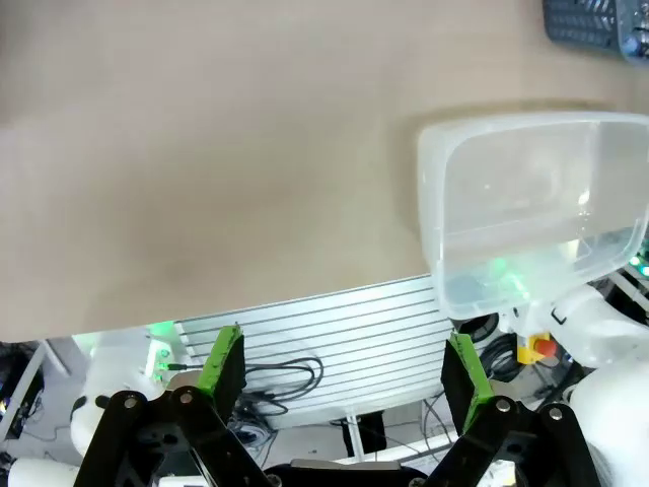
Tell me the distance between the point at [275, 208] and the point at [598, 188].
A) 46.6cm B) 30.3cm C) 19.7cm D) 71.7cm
A)
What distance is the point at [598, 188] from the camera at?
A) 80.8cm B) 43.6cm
B)
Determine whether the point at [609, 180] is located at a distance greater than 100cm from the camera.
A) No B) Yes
A)
